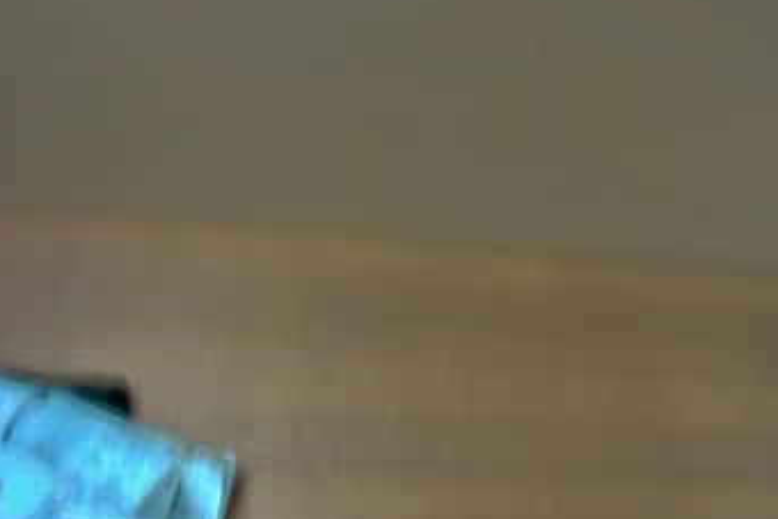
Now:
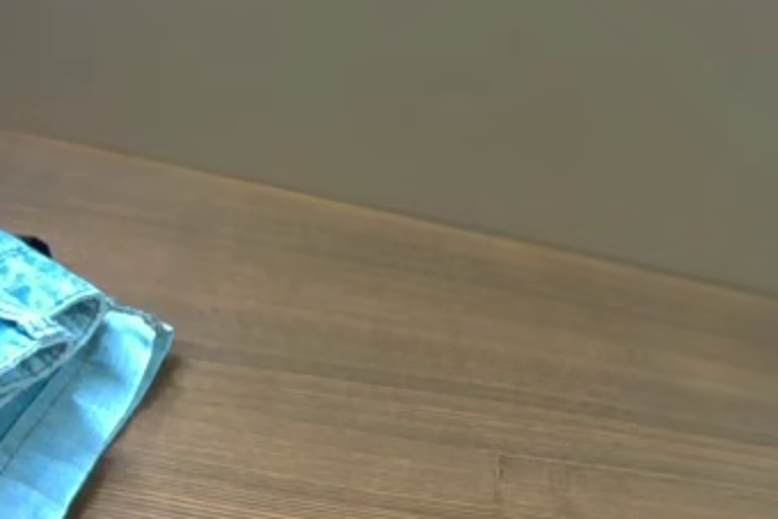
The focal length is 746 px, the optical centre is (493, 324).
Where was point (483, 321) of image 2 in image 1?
[499, 375]
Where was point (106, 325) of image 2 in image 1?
[182, 481]
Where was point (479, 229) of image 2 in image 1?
[496, 252]
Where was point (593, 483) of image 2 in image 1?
out of view
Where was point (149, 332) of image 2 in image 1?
[217, 475]
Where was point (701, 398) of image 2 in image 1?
[696, 436]
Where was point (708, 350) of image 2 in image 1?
[709, 371]
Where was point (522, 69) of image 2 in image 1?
[519, 119]
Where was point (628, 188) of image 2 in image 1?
[634, 206]
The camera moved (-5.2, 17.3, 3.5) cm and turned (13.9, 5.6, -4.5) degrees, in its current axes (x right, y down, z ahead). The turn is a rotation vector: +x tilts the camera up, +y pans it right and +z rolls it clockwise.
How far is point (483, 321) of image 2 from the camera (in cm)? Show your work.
Same point in image 1: (499, 375)
Lens distortion: small
Without the rotation = (499, 375) rotated by (-13.9, -5.6, 4.5) degrees = (413, 562)
Parallax in y = 562 - 321 = 241 px
Pixels from centre = 562 - 324 = 238 px
Depth = (focal length · move down - pixels from centre · move ahead) / parallax = (746 · 17.3 - 238 · 3.5) / 241 = (12905.8 - 833) / 241 = 12072.8 / 241 = 50.1 cm
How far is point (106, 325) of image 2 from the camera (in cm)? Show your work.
Same point in image 1: (182, 481)
Lens distortion: small
Without the rotation = (182, 481) rotated by (-13.9, -5.6, 4.5) degrees = (40, 666)
Parallax in y = 666 - 325 = 341 px
Pixels from centre = 666 - 324 = 342 px
Depth = (focal length · move down - pixels from centre · move ahead) / parallax = (746 · 17.3 - 342 · 3.5) / 341 = (12905.8 - 1197) / 341 = 11708.8 / 341 = 34.3 cm
